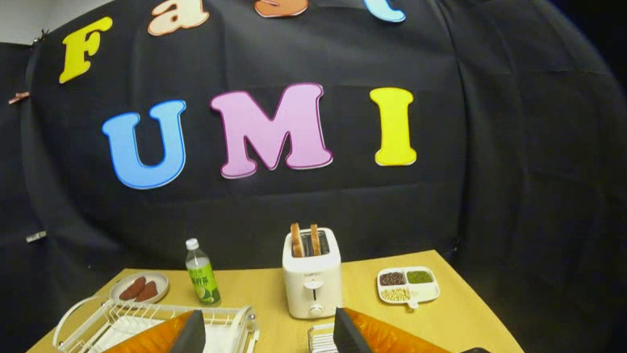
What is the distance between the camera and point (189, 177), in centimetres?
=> 77.0 centimetres
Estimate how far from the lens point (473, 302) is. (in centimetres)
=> 48.1 centimetres
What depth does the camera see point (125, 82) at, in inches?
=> 27.5 inches
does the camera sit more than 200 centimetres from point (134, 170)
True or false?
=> false
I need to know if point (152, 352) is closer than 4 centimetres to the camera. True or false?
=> false
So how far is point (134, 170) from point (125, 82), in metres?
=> 0.372 metres
